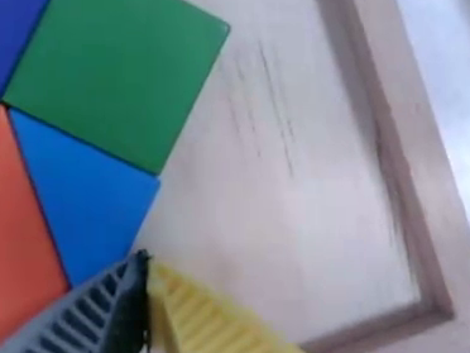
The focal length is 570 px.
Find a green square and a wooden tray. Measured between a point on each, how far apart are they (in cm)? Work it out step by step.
Green square: at (119, 57), depth ~ 11.7 cm
Wooden tray: at (310, 201), depth ~ 13.1 cm
Gap across the image ~ 5.2 cm
Depth gap = 13.1 - 11.7 = 1.4 cm
Straight-line distance = sqrt(gap across the image**2 + depth gap**2) = sqrt(5.2**2 + 1.4**2) = 5.4 cm
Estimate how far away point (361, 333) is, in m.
0.133
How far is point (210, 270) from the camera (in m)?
0.129
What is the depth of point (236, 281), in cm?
13.0
